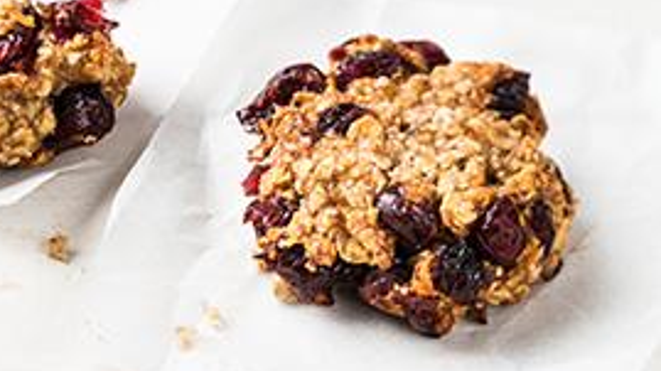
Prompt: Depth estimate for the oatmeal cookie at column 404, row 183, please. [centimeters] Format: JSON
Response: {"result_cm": 68.6}

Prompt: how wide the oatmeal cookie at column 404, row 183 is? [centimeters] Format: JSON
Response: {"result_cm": 6.1}

